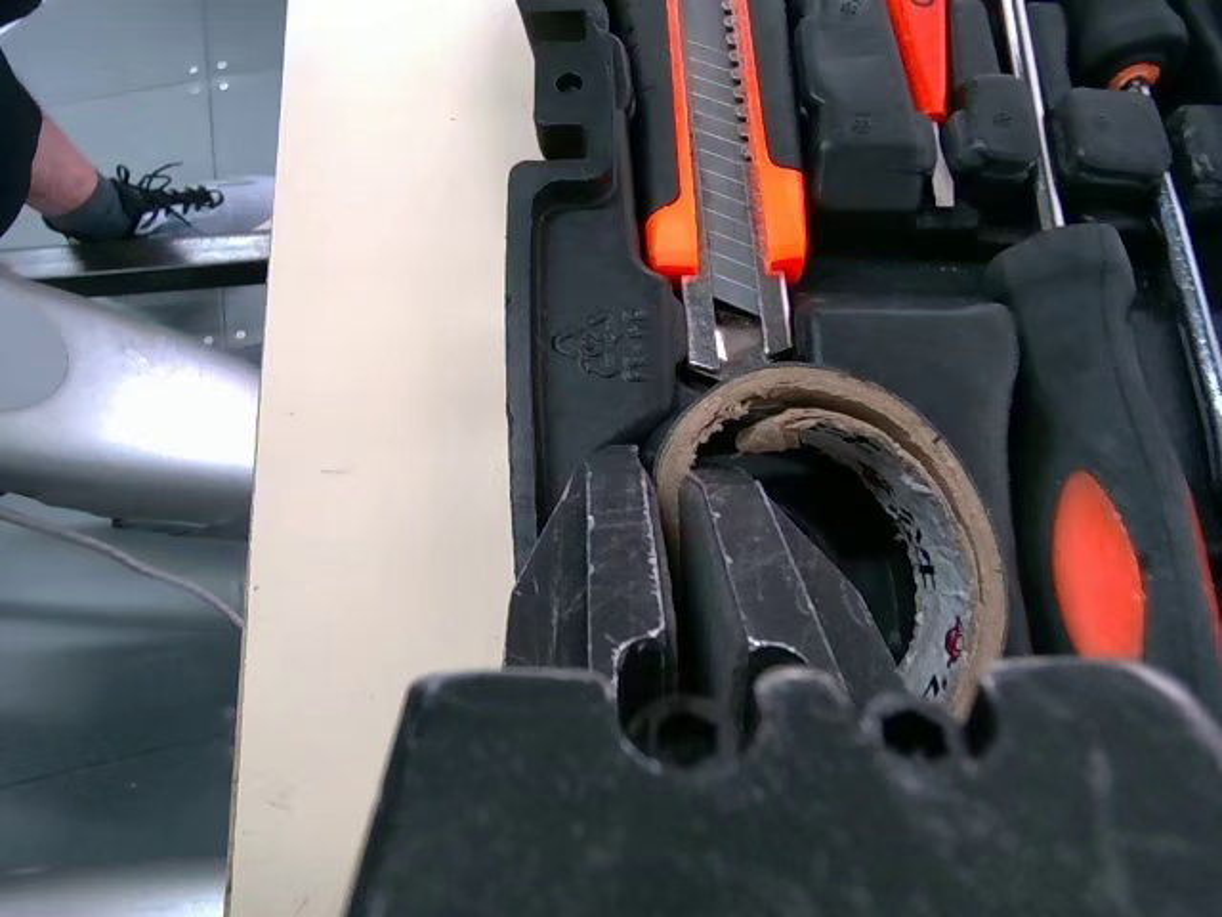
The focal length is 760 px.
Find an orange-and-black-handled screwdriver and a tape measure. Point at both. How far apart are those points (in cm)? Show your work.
Orange-and-black-handled screwdriver: pixel (1117, 583), depth ~ 10.8 cm
Tape measure: pixel (783, 409), depth ~ 9.6 cm
Gap across the image ~ 5.6 cm
Depth gap = 10.8 - 9.6 = 1.2 cm
Straight-line distance = sqrt(gap across the image**2 + depth gap**2) = sqrt(5.6**2 + 1.2**2) = 5.7 cm
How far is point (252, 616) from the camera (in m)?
0.132
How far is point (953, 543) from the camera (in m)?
0.093
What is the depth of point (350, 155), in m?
0.165
